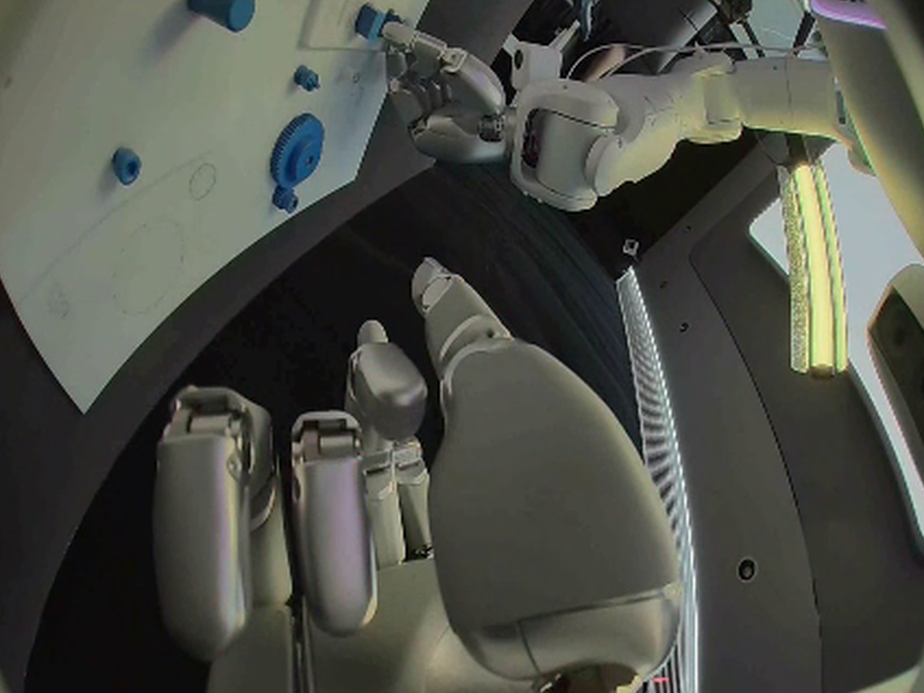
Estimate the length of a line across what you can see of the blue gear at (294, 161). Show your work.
True size ≈ 5.8 cm
Endpoints: (288, 189), (307, 113)
Apparent size = sqrt((307 - 288)^2 + (189 - 113)^2) = 78 px
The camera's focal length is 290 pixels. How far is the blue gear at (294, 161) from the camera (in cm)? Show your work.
Distance from the camera = focal length * true size / apparent size = 290 * 5.8 / 78 = 21.6 cm
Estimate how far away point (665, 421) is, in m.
1.429
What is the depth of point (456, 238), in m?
1.169
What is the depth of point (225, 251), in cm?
21.0
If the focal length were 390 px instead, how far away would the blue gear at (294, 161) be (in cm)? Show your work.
Distance from the camera = focal length * true size / apparent size = 390 * 5.8 / 78 = 29.0 cm
